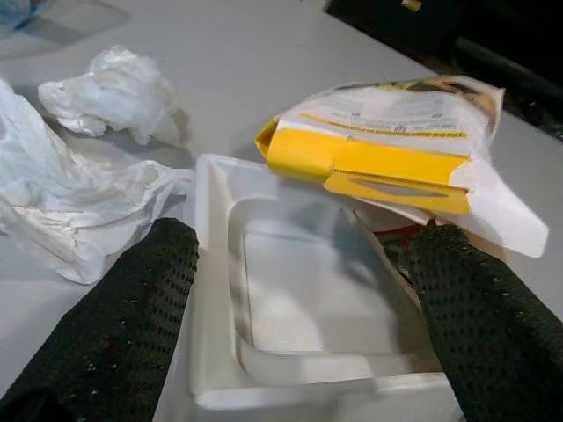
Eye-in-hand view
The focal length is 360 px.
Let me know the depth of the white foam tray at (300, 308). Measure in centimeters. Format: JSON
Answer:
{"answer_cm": 14.0}
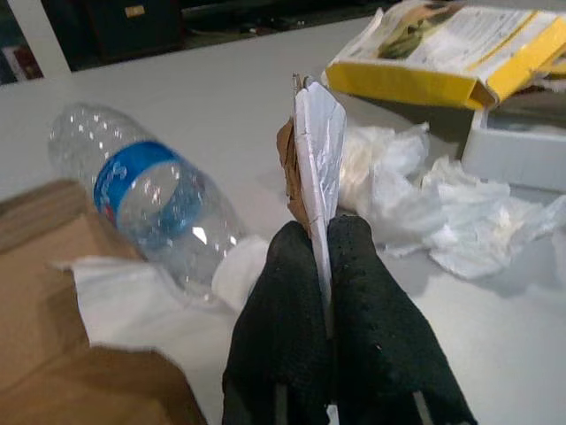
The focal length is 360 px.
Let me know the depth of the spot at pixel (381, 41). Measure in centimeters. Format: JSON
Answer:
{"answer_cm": 30.8}
